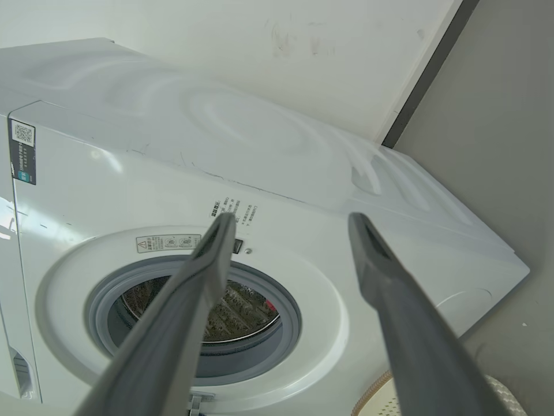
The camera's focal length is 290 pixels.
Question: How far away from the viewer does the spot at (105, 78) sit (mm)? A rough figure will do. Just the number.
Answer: 428

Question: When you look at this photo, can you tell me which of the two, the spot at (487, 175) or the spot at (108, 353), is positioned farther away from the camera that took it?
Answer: spot at (487, 175)

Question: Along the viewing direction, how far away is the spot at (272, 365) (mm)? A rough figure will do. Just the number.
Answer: 551

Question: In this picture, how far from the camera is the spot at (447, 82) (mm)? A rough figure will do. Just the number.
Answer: 781

